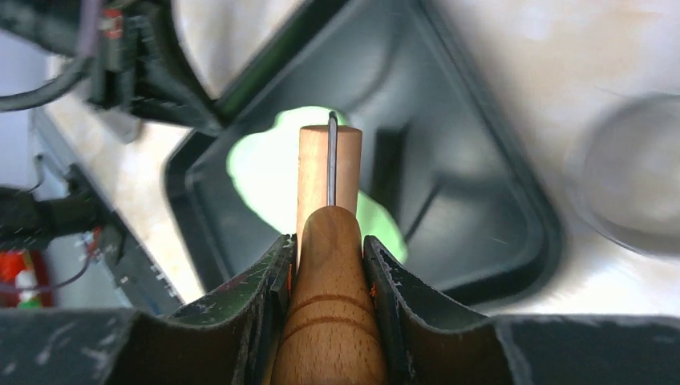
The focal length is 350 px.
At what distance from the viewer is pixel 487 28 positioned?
0.664 feet

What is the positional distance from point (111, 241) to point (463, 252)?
54.9 centimetres

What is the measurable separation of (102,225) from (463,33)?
0.594 meters

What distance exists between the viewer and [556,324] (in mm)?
34

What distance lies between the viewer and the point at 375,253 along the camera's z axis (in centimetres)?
11.9

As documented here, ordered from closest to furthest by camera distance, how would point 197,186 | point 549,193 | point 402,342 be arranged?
point 402,342 < point 549,193 < point 197,186

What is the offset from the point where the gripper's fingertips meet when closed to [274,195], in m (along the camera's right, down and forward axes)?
(-0.057, -0.020, 0.173)

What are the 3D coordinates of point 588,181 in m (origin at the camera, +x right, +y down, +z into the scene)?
(0.134, -0.007, 0.185)

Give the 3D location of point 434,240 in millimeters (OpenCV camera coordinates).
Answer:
(65, 32, 242)

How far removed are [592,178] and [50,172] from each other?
86.6 centimetres

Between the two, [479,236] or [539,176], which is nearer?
[539,176]

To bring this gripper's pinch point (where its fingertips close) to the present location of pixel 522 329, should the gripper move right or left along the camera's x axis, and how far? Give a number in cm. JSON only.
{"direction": "right", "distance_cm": 2.2}

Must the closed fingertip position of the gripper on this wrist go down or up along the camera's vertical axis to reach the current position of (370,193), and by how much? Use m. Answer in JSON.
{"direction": "up", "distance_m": 0.021}

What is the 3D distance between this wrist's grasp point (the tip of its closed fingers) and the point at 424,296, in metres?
0.073

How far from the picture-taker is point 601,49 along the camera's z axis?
0.174 metres

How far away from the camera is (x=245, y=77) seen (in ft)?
0.972

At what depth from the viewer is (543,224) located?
0.658ft

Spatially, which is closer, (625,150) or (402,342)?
(402,342)

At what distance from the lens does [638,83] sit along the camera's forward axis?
0.551 ft

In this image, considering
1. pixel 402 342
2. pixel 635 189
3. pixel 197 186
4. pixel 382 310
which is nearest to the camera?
pixel 402 342

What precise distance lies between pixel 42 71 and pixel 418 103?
2.561ft

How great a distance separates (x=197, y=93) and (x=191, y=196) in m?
0.147

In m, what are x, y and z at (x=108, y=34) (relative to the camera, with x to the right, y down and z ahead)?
(-0.160, -0.111, 0.237)

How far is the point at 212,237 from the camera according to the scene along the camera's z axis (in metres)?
0.399

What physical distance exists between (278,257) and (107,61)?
0.233 m

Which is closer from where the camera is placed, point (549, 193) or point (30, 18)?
point (549, 193)

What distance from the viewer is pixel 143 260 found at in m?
0.507
